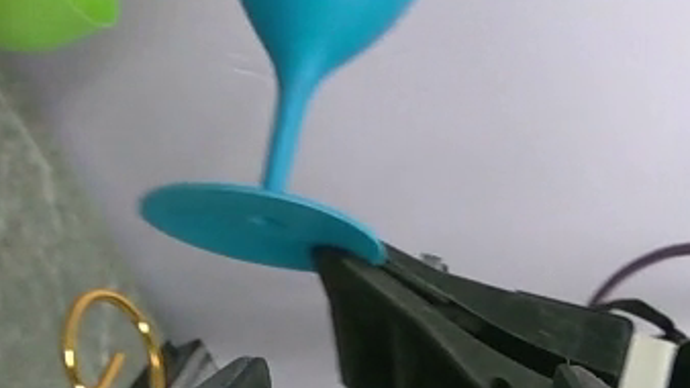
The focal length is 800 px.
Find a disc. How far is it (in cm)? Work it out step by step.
Pixel: (250, 223)
Edges: (141, 201), (385, 253)
Size in the image = sqrt((385 - 141)^2 + (253 - 201)^2) = 249 px
True size ≈ 7.6 cm
Depth = focal length * true size / size in the image = 800 * 7.6 / 249 = 24.4 cm
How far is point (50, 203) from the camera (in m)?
0.746
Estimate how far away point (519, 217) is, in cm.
85.4
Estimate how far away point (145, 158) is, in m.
0.830
